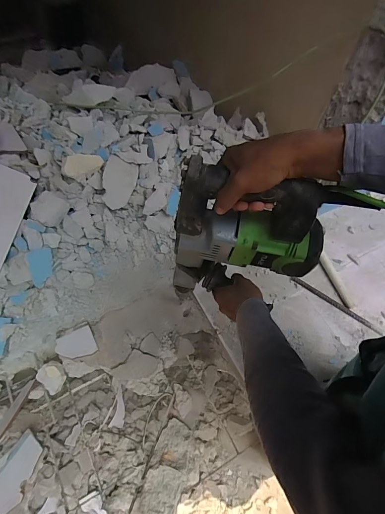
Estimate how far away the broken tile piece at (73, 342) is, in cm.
82.0
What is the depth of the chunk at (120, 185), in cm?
95.8
